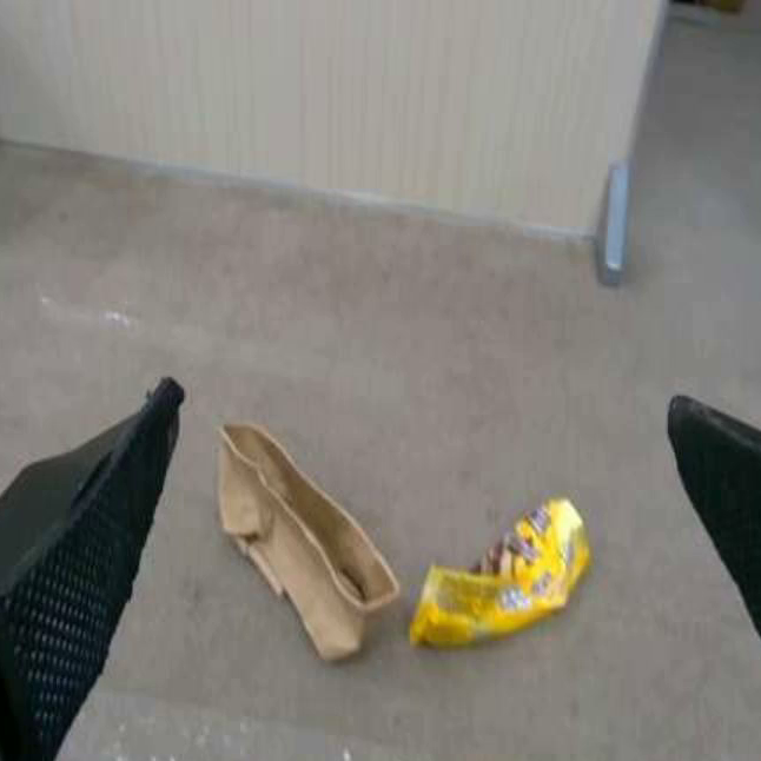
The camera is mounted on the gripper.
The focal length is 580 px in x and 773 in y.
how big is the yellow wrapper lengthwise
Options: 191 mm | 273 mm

191 mm

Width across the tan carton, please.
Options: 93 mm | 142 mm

93 mm

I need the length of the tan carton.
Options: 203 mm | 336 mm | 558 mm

203 mm

